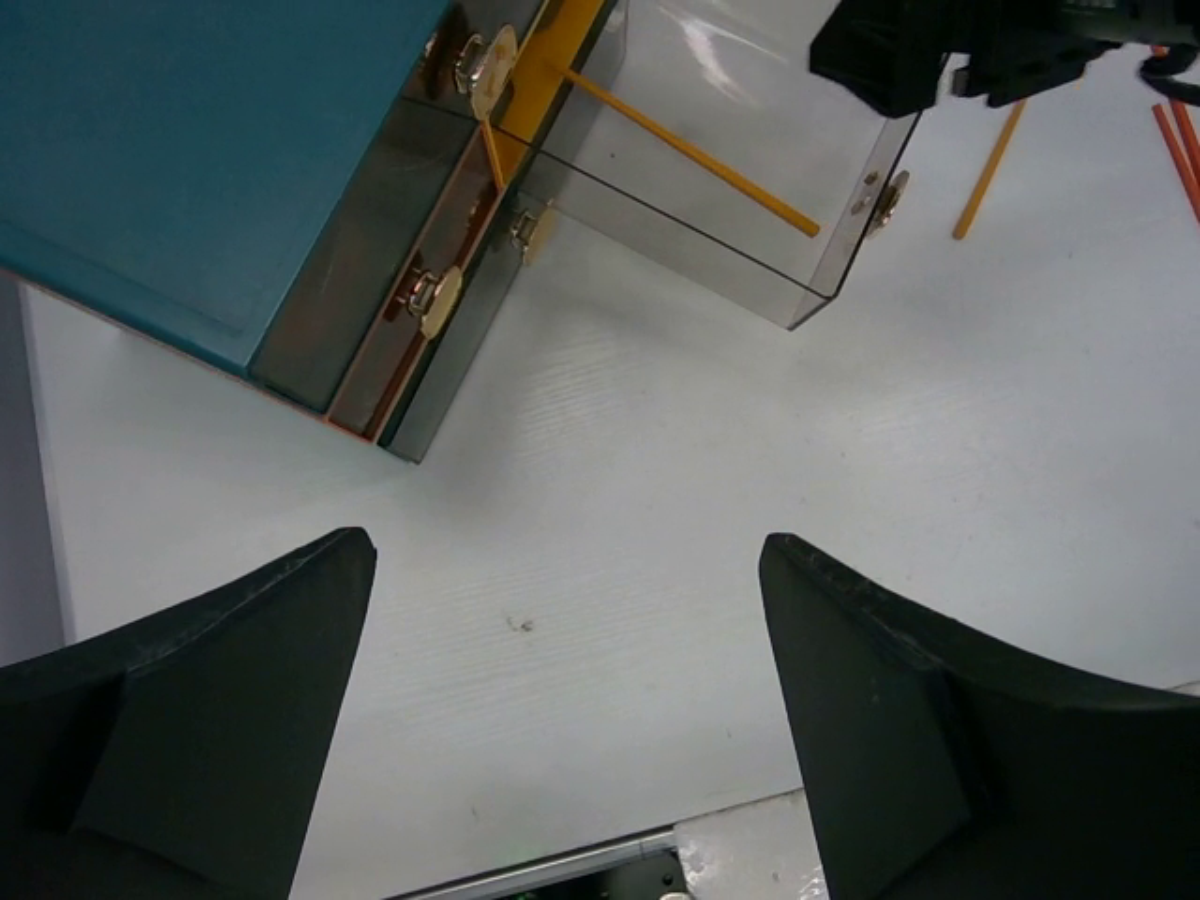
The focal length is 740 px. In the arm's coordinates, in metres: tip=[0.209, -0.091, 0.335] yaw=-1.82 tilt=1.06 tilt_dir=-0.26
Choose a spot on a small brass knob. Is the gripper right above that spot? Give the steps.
Small brass knob: pixel (484, 64)
Going straight down, the gripper lands at: (582, 577)
Offset right in the picture ~ -0.038 m
Offset up in the picture ~ 0.202 m
Picture right, in the arm's axes = (cos(yaw), sin(yaw)) = (cos(-1.82), sin(-1.82)) = (-0.247, -0.969)
Picture up, in the arm's axes = (-sin(yaw), cos(yaw)) = (0.969, -0.247)
Move = offset right * picture right + offset up * picture up = -0.038 * (-0.247, -0.969) + 0.202 * (0.969, -0.247) = (0.205, -0.013) m
Goal = tip + move = (0.209, -0.091) + (0.205, -0.013) = (0.414, -0.104) m
Length of the move = sqrt(0.205**2 + (-0.013)**2) = 0.205 m
Lined up (within 0.02 m)? 0.205 >= 0.02, so no
